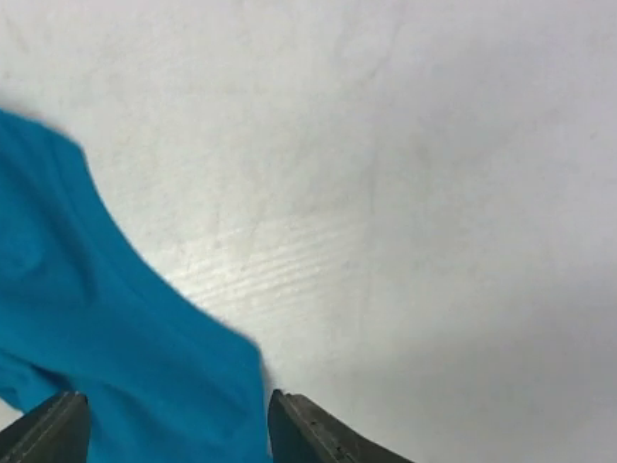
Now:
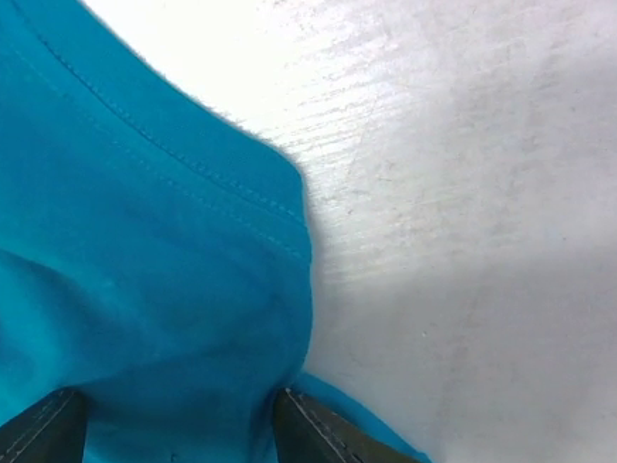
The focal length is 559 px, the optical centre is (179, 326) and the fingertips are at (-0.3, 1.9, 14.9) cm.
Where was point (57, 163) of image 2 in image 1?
[133, 343]
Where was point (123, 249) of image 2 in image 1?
[168, 387]
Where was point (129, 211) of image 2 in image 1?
[171, 368]
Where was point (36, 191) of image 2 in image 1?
[121, 357]
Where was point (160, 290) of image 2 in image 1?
[188, 407]
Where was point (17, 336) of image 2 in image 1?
[112, 433]
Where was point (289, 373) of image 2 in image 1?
[257, 452]
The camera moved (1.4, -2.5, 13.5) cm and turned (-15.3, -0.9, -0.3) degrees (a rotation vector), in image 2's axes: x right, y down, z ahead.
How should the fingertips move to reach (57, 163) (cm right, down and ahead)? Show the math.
In image 1: (133, 343)
Lens distortion: small
With the camera's turn undone = (133, 343) rotated by (15.3, 0.9, 0.3) degrees = (141, 191)
Shift in x = 141 - 57 = 84 px
Pixels from centre = 141 - 179 = -38 px
Depth = (focal length × move right - pixels from centre × move ahead) / shift = (559 × 1.4 - (-38) × 13.5) / 84 = (782.6 - (-513)) / 84 = 1295.6 / 84 = 15.4 cm
Right of the camera = (x - centre x) × depth / focal length = (57 - 179) × 15.4 / 559 = -3.4 cm
Down from the camera = (y - centre y) × depth / focal length = (163 - 326) × 15.4 / 559 = -4.5 cm
Offset = (right, down, depth) - fingertips = (-3.4, -4.5, 15.4) - (-0.3, 1.9, 14.9) = (-3.1, -6.4, 0.5) cm
Between the fingers? no
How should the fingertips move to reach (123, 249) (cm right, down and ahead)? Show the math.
In image 1: (168, 387)
Lens distortion: small
With the camera's turn undone = (168, 387) rotated by (15.3, 0.9, 0.3) degrees = (177, 237)
Shift in x = 177 - 123 = 54 px
Pixels from centre = 177 - 179 = -2 px
Depth = (focal length × move right - pixels from centre × move ahead) / shift = (559 × 1.4 - (-2) × 13.5) / 54 = (782.6 - (-27)) / 54 = 809.6 / 54 = 15.0 cm
Right of the camera = (x - centre x) × depth / focal length = (123 - 179) × 15.0 / 559 = -1.5 cm
Down from the camera = (y - centre y) × depth / focal length = (249 - 326) × 15.0 / 559 = -2.1 cm
Offset = (right, down, depth) - fingertips = (-1.5, -2.1, 15.0) - (-0.3, 1.9, 14.9) = (-1.2, -4.0, 0.1) cm
Between the fingers? no
